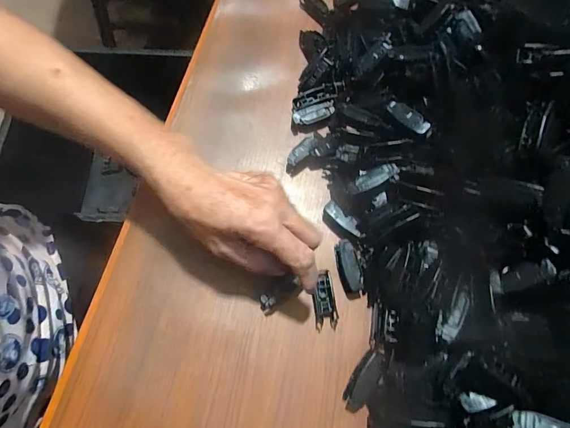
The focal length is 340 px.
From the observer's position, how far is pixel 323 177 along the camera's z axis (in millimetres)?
363

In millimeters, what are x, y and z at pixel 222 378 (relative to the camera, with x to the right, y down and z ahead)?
(-54, 142, 292)

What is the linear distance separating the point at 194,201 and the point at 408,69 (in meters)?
0.252

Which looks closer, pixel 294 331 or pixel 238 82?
pixel 294 331

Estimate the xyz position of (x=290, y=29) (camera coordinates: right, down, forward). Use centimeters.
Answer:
(0.8, -23.8, 43.7)

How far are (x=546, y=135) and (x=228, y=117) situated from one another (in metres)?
0.298

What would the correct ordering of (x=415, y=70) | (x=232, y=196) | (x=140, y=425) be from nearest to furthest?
1. (x=232, y=196)
2. (x=140, y=425)
3. (x=415, y=70)

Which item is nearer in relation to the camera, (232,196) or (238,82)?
(232,196)

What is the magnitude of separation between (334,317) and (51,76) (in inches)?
11.89

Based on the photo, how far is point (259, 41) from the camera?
435 mm

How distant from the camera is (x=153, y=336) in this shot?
0.304 metres

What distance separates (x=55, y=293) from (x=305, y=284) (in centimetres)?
29.4

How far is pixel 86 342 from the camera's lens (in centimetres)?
30.1

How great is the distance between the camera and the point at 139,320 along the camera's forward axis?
30.8 cm

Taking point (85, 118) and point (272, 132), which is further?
point (272, 132)

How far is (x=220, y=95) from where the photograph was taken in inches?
15.70

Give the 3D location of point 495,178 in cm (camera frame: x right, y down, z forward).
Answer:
(17.2, -2.9, 27.6)

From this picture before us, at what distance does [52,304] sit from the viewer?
14.32 inches

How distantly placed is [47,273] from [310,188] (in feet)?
1.005

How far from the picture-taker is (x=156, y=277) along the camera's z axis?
12.53 inches

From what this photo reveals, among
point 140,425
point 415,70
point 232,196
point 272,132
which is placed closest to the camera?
point 232,196

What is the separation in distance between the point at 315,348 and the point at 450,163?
0.206 meters

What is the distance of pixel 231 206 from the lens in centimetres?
24.5
